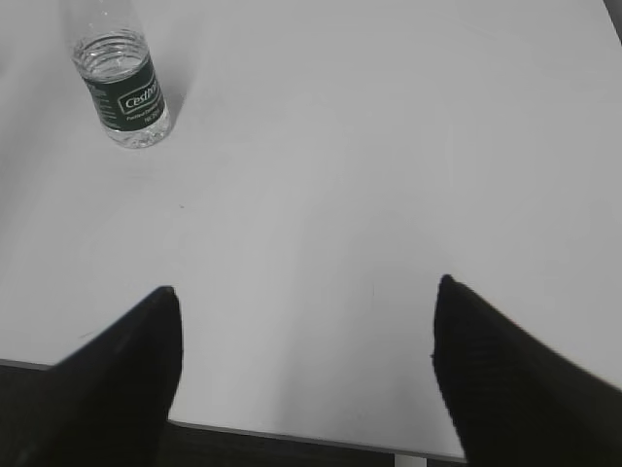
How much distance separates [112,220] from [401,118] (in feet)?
0.896

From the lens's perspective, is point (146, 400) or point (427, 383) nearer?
point (146, 400)

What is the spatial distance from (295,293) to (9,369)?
197 mm

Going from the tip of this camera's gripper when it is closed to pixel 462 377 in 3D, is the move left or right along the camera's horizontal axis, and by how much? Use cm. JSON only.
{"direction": "right", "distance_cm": 3.3}

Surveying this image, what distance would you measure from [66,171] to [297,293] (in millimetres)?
230

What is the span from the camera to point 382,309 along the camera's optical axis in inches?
13.58

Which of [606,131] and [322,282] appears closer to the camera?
[322,282]

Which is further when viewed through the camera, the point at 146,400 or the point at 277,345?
the point at 277,345

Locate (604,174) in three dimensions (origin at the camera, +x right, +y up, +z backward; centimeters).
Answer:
(25.4, 3.6, -41.9)

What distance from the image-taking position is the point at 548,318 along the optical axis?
1.126 ft

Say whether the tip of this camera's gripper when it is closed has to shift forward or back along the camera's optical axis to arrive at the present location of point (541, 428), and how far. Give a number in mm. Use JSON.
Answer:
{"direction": "back", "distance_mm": 50}

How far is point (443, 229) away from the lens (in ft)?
1.262

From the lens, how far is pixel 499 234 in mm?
382

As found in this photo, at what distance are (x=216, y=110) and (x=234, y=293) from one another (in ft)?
0.639

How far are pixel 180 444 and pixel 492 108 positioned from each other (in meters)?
0.392

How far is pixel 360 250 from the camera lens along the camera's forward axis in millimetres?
372

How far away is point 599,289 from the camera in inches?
14.07

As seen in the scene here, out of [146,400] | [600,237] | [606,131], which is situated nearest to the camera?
[146,400]

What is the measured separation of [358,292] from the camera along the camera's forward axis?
0.352 meters

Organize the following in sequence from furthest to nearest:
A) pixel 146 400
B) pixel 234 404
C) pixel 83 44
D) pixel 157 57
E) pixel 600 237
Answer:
pixel 157 57
pixel 600 237
pixel 83 44
pixel 234 404
pixel 146 400

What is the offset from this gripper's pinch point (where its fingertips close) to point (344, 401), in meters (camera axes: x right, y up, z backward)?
(0.021, -0.094, -0.189)

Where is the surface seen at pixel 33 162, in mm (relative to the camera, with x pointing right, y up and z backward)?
(-242, 46, -417)

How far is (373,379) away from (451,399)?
0.218m

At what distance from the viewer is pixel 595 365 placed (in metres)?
0.326

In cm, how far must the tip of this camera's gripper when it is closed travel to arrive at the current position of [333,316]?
22.5

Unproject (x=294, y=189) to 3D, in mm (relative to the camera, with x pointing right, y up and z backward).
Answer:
(-16, 23, -406)

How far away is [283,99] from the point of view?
46.8 centimetres
